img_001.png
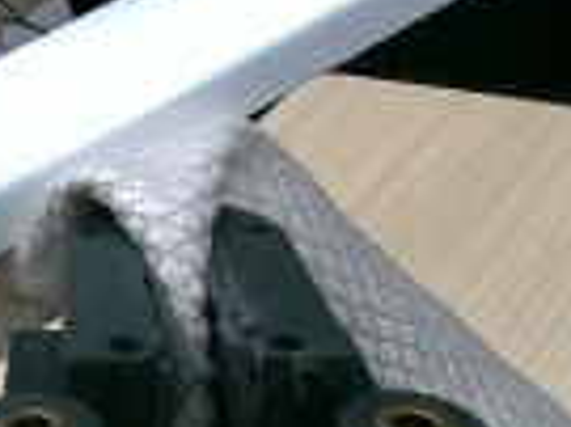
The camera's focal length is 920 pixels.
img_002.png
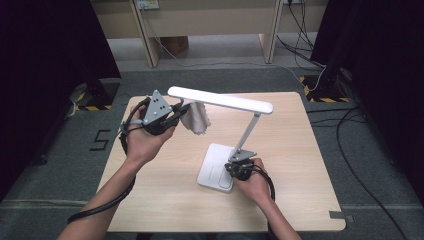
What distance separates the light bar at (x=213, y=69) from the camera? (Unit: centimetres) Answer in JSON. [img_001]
{"answer_cm": 10.4}
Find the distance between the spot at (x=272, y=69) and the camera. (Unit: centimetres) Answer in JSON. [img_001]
{"answer_cm": 11.1}
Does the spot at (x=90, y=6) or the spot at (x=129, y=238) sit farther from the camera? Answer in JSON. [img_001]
{"answer": "spot at (x=90, y=6)"}
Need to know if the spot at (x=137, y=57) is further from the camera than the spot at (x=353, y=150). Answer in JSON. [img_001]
{"answer": false}
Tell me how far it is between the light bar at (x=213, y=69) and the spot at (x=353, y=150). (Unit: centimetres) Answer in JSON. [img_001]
{"answer_cm": 54.6}
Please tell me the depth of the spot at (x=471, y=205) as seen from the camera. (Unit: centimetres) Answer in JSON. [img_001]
{"answer_cm": 57.7}
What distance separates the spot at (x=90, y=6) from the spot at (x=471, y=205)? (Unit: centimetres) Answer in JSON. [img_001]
{"answer_cm": 119.6}
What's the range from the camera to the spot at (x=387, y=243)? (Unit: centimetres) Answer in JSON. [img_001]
{"answer_cm": 56.7}
